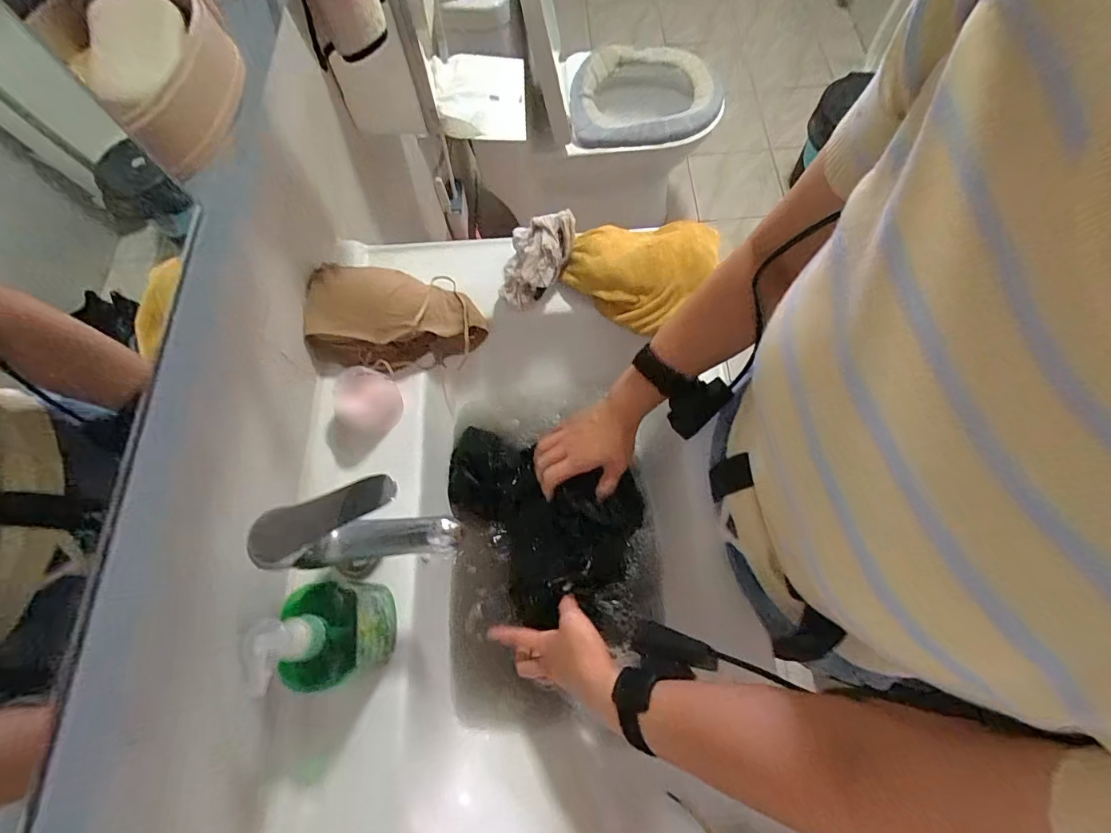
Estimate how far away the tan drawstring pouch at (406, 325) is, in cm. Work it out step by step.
Edges: (303, 311), (488, 331)
Real span ≈ 22.4 cm
Span in pixels = sqrt((488 - 303)^2 + (331 - 311)^2) = 186 px
Focal length ≈ 470 px
Depth = focal length * real span / span in pixels = 470 * 22.4 / 186 = 56.6 cm
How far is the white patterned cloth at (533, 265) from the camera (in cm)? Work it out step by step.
Edges: (551, 213), (527, 307)
Real span ≈ 12.0 cm
Span in pixels = sqrt((551 - 527)^2 + (307 - 213)^2) = 97 px
Depth = focal length * real span / span in pixels = 470 * 12.0 / 97 = 58.1 cm
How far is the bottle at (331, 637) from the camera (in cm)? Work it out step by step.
Edges: (248, 636), (397, 636)
Real span ≈ 12.2 cm
Span in pixels = 397 - 248 = 149 px
Depth = focal length * real span / span in pixels = 470 * 12.2 / 149 = 38.5 cm
